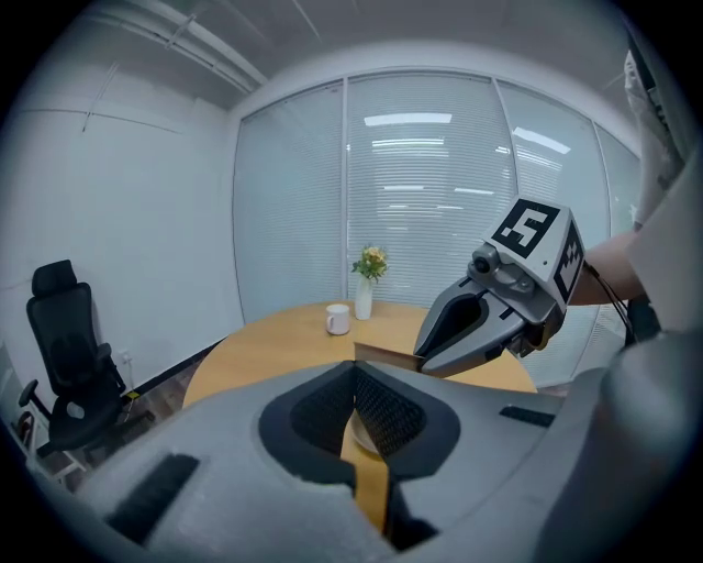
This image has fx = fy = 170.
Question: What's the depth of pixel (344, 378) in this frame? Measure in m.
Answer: 0.092

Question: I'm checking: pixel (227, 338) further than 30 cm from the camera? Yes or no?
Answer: Yes.

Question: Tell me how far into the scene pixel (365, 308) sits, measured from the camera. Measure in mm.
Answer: 686

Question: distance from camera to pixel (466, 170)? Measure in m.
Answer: 0.748

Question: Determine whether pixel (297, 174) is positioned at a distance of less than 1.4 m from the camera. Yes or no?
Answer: Yes.

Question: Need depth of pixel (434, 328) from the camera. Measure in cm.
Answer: 16.2

